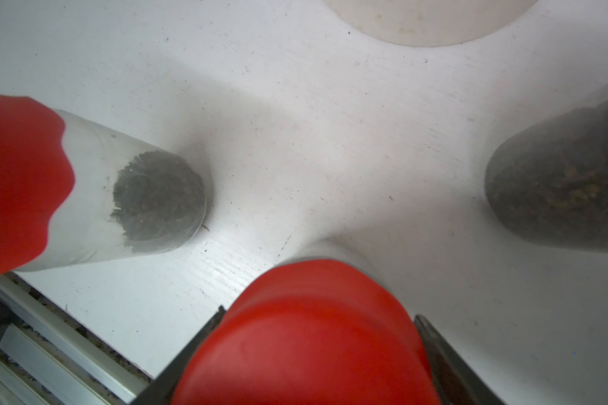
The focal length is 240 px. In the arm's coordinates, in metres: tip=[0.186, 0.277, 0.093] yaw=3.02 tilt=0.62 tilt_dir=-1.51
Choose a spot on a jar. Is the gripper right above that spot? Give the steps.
Jar: at (571, 174)
Going straight down, the gripper lands at: (335, 283)
Offset right in the picture ≈ 0.105 m
Offset up in the picture ≈ 0.058 m
Picture right, in the arm's axes = (cos(yaw), sin(yaw)) = (cos(3.02), sin(3.02)) = (-0.993, 0.121)
Picture up, in the arm's axes = (-sin(yaw), cos(yaw)) = (-0.121, -0.993)
Move = offset right × picture right + offset up × picture up = 0.105 × (-0.993, 0.121) + 0.058 × (-0.121, -0.993) = (-0.111, -0.045) m
New position = tip + move = (0.186, 0.277) + (-0.111, -0.045) = (0.075, 0.232) m
Distance to move = √((-0.111)² + (-0.045)²) = 0.120 m
Lined up (within 0.02 m)? 0.120 ≥ 0.02, so no
